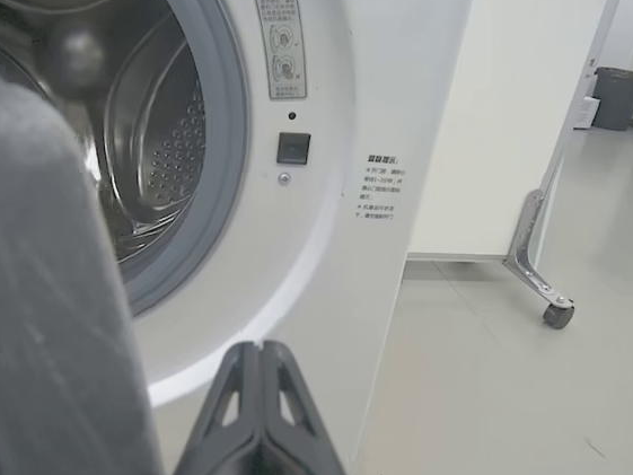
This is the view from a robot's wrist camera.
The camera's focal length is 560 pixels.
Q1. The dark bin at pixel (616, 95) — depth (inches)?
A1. 134.3 in

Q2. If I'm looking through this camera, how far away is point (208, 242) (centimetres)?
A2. 39.4 cm

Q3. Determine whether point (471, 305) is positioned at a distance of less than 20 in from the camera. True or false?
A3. false

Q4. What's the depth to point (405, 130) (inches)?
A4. 14.6 in

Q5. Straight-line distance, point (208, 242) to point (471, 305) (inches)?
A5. 36.3 in

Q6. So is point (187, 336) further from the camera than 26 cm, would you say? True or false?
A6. true

